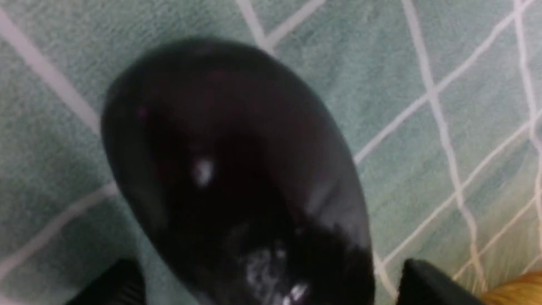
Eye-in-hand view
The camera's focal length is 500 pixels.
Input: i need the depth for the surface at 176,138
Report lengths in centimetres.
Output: ~8.2cm
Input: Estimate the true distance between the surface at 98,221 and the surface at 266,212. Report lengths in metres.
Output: ~0.045m
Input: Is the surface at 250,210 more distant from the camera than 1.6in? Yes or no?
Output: yes
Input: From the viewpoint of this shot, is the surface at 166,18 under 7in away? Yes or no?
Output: yes
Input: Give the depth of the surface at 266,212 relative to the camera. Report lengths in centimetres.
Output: ~8.6cm
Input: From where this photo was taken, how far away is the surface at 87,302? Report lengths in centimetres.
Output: ~9.1cm
